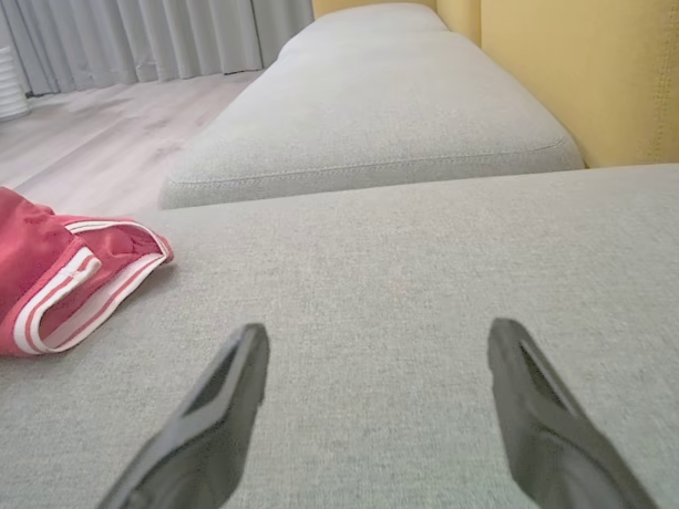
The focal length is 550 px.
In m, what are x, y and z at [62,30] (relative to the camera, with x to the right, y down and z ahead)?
(-1.849, -1.497, 3.840)

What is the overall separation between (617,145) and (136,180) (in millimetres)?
1640

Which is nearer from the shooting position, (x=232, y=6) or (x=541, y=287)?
(x=541, y=287)

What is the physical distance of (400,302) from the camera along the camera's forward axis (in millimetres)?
296

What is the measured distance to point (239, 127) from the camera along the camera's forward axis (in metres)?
0.818

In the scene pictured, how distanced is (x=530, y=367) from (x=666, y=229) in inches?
12.19

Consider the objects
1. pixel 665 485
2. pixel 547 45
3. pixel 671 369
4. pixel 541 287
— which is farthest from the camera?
pixel 547 45

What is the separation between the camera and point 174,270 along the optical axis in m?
0.361

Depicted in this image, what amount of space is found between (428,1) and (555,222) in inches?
105.72

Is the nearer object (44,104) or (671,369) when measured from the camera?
(671,369)

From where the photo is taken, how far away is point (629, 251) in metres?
0.319

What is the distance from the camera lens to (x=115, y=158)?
2.196 metres

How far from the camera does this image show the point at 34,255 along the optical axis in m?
0.308

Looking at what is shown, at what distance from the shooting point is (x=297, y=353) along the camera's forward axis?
0.268 metres

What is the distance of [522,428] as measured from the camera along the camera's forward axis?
82mm

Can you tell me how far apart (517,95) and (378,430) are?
735 millimetres

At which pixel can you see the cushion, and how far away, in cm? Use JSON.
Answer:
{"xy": [658, 351], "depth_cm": 24.0}

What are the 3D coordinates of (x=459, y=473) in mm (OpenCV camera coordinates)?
(45, 83, 200)
